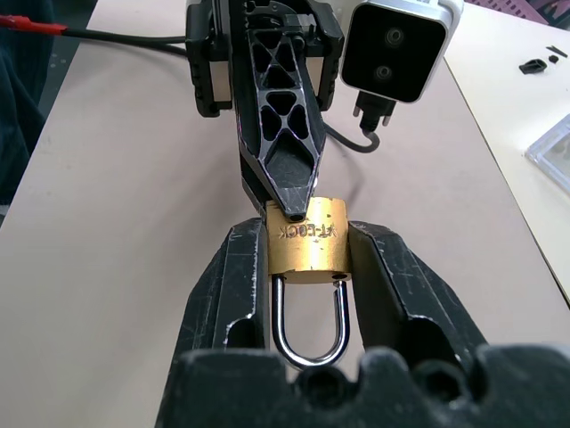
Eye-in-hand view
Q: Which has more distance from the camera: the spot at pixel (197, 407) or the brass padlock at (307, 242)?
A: the brass padlock at (307, 242)
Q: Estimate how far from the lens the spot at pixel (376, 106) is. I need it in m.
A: 0.186 m
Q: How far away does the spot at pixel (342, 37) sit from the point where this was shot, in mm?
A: 142 mm
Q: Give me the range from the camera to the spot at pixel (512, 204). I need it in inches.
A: 12.5 in
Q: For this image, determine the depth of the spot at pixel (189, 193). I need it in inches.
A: 9.4 in
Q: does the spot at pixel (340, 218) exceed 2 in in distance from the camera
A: yes
